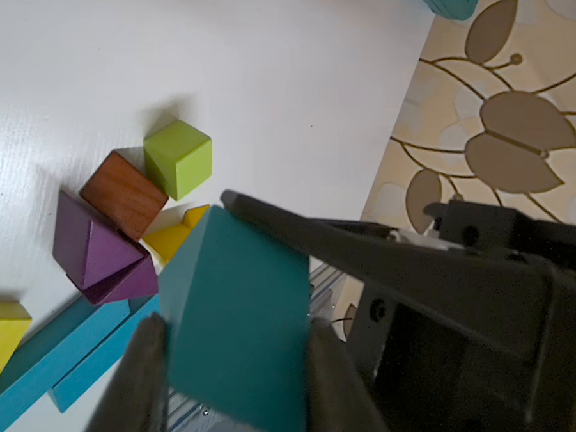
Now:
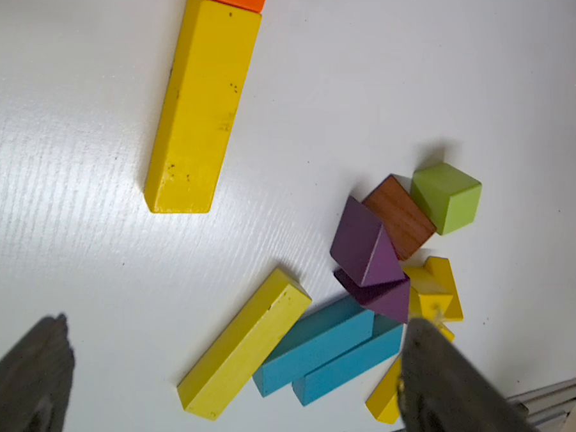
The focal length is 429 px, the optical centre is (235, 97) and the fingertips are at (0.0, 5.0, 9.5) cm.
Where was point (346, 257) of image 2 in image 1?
[68, 259]
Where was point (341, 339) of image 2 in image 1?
[88, 336]
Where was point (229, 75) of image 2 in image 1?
out of view
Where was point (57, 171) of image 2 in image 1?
out of view
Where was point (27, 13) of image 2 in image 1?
out of view
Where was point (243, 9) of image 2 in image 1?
out of view
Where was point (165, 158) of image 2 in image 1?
out of view
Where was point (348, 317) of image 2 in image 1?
[86, 317]
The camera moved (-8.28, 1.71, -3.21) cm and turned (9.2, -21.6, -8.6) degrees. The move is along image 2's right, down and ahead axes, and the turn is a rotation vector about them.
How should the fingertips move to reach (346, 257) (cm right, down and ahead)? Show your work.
Match in image 1: (68, 259)
Lens distortion: small
Without the rotation = (68, 259) rotated by (-9.2, 21.6, 8.6) degrees = (205, 311)
Shift in x = 205 - 346 = -141 px
Pixels from centre = 205 - 235 = -30 px
Depth = (focal length · move right - pixels from centre · move ahead) / shift = (429 · (-8.28) - (-30) · (-3.21)) / (-141) = (-3552.12 - 96.3) / (-141) = -3648.42 / (-141) = 25.9 cm
Right of the camera ≈ 6.7 cm
Down from the camera ≈ 9.0 cm
From the fingertips = (right, down, depth) - fingertips = (6.7, 9.0, 25.9) - (0.0, 5.0, 9.5) = (6.7, 4.0, 16.4) cm
Would closing now pinch that exact spot? no
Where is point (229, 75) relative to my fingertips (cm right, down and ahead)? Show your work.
Match in image 1: out of view, so can't triangulate
Estimated depth ≈ 18.3 cm
Right of the camera = (x - centre x) · depth / focal length = (229 - 235) · 18.3 / 429 = -0.3 cm
Down from the camera = (y - centre y) · depth / focal length = (75 - 97) · 18.3 / 429 = -0.9 cm
From the fingertips = (right, down, depth) - fingertips = (-0.3, -0.9, 18.3) - (0.0, 5.0, 9.5) = (-0.3, -5.9, 8.8) cm
Would closing now pinch that exact spot? no
